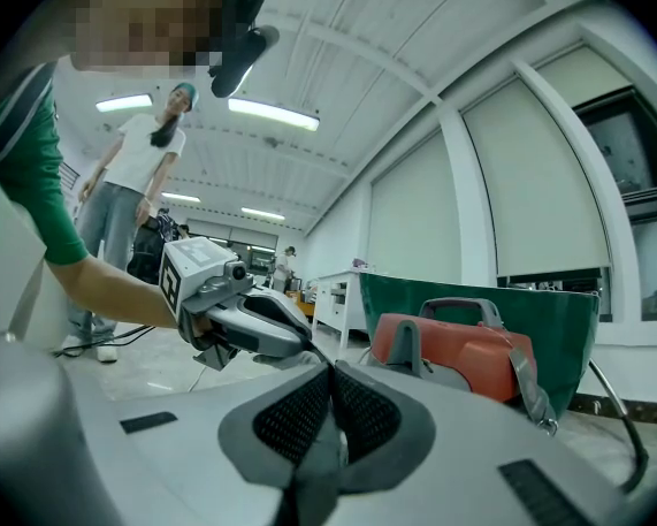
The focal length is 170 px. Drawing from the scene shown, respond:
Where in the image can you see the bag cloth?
(311, 470)

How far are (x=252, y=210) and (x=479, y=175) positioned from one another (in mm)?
4753

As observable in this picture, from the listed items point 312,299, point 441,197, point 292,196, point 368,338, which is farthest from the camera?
point 292,196

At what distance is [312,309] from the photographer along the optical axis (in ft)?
9.153

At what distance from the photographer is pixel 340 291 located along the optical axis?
1692 millimetres

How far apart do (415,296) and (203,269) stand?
69.9cm

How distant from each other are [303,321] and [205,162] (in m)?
4.533

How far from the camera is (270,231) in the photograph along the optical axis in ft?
18.064

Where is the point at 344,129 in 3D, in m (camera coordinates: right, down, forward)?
(0.225, -2.006, 2.278)

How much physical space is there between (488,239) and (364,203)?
6.939 ft

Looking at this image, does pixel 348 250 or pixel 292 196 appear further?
pixel 292 196

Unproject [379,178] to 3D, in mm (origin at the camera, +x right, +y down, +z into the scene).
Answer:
(859, -1459, 2797)

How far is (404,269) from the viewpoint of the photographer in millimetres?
1875

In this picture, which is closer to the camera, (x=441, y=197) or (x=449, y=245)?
(x=449, y=245)

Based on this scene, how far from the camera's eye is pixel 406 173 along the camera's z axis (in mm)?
2140

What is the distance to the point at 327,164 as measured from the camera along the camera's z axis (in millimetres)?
2938

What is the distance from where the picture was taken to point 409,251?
1864 mm

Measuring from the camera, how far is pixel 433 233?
1591mm
